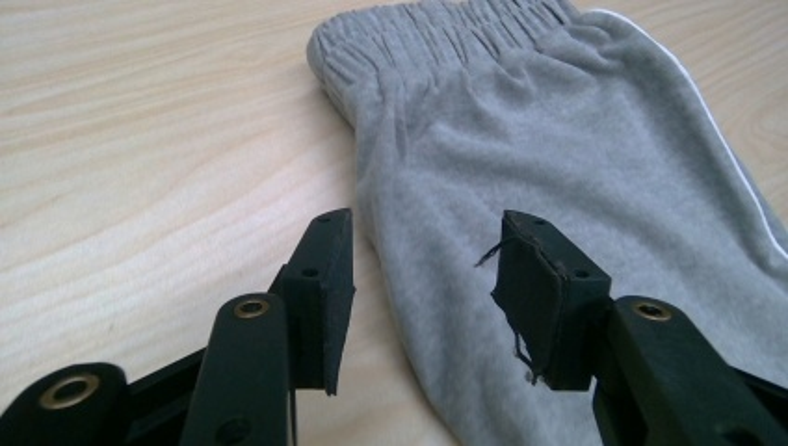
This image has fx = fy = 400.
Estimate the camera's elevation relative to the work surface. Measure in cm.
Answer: 15.3 cm.
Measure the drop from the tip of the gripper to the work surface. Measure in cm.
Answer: 5.5 cm.
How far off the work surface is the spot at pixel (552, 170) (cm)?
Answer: 2.5 cm.
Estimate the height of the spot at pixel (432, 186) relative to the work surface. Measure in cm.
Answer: 1.6 cm.
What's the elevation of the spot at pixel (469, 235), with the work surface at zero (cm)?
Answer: 1.8 cm.
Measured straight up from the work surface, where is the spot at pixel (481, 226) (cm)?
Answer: 1.8 cm.
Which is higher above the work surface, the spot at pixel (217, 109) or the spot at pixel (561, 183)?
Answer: The spot at pixel (561, 183).
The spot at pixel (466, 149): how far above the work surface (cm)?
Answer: 2.2 cm.
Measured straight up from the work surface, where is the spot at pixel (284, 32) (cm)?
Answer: 0.0 cm.
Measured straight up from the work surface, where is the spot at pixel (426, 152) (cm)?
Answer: 1.9 cm.
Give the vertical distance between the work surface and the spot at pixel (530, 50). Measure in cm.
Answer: 3.7 cm.
